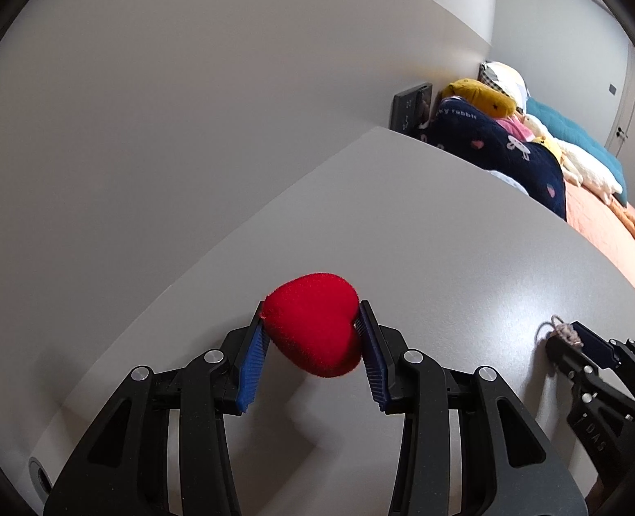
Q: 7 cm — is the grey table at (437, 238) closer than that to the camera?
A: No.
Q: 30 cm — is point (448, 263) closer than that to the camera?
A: Yes.
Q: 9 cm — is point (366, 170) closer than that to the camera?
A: No.
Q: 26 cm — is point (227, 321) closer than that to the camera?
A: Yes.
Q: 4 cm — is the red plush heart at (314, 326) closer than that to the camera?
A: No.
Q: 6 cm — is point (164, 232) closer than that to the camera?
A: No.
